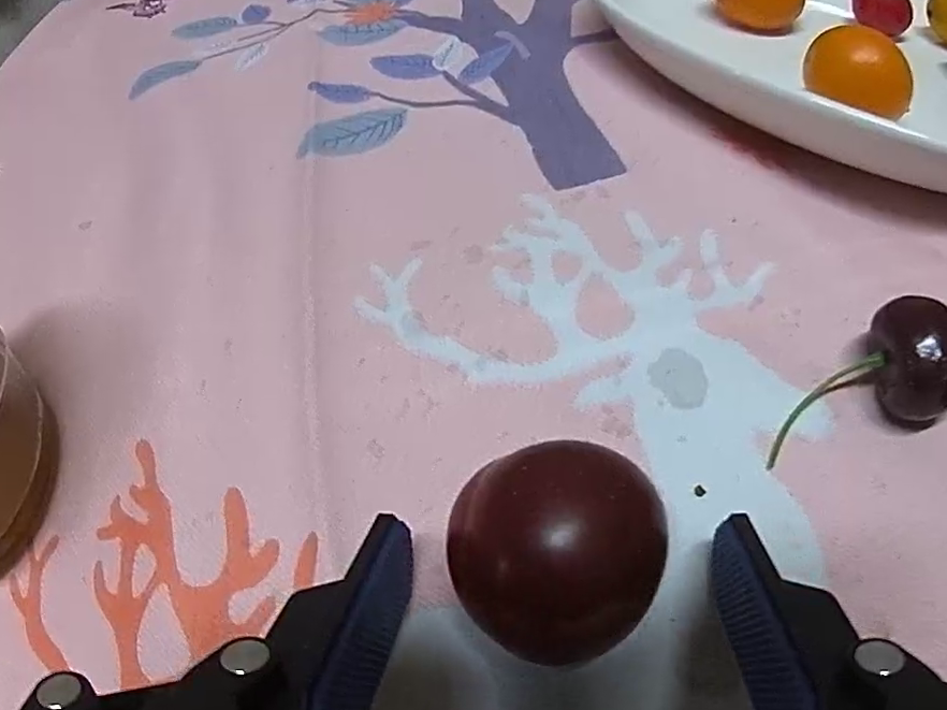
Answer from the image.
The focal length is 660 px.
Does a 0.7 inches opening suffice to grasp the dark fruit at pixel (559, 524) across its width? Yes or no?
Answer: No
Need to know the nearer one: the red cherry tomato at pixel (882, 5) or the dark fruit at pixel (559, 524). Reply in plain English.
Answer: Out of the red cherry tomato at pixel (882, 5) and the dark fruit at pixel (559, 524), closest to the camera is the dark fruit.
